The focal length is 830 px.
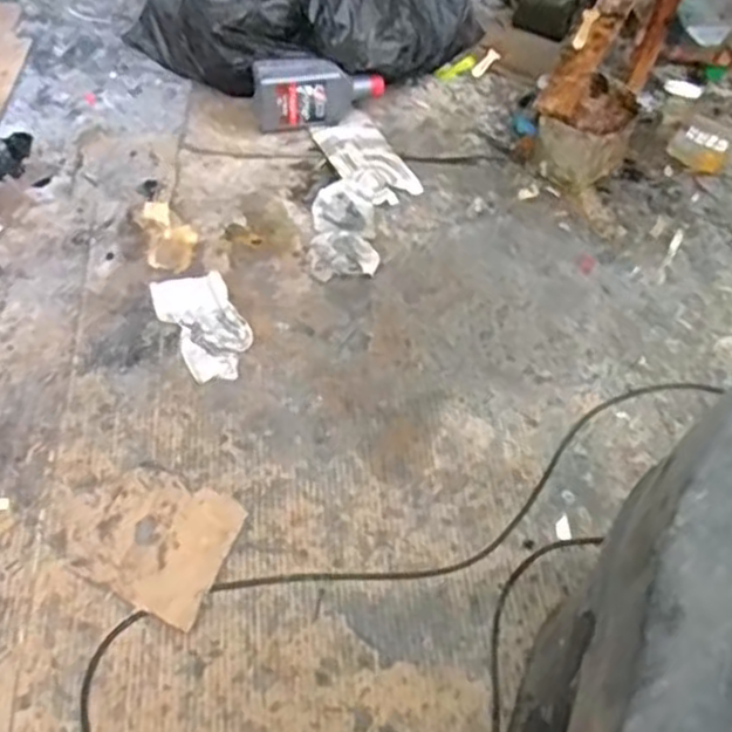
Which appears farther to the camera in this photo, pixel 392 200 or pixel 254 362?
pixel 392 200

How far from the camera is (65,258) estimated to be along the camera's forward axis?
1.21 m

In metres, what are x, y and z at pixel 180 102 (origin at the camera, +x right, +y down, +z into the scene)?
(-0.331, -0.471, 1.465)

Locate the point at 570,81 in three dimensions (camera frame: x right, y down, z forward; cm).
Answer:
(34.1, -47.4, 137.3)

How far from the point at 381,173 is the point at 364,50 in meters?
0.21

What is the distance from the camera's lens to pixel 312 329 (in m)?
1.16

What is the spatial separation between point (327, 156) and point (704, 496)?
3.291 feet

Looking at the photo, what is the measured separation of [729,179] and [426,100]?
549 mm

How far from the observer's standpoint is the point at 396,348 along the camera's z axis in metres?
1.15

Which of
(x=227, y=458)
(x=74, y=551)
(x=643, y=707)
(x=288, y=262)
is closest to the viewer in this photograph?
(x=643, y=707)

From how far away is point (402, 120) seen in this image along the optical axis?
4.851 feet

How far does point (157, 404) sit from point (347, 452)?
0.828 feet

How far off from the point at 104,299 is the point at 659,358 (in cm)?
79.1

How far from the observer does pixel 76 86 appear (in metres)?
1.48

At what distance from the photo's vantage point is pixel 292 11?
54.93 inches

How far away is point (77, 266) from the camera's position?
1.20 m

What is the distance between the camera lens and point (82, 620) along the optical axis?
88.2cm

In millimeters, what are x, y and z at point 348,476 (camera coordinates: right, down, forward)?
(-22, 135, 1022)

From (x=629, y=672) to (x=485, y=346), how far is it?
2.397ft

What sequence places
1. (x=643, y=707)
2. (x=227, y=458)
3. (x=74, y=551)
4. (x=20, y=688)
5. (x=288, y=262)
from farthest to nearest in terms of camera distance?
1. (x=288, y=262)
2. (x=227, y=458)
3. (x=74, y=551)
4. (x=20, y=688)
5. (x=643, y=707)

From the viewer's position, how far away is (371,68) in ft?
4.58

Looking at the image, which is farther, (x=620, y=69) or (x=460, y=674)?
(x=620, y=69)

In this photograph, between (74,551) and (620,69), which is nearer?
(74,551)
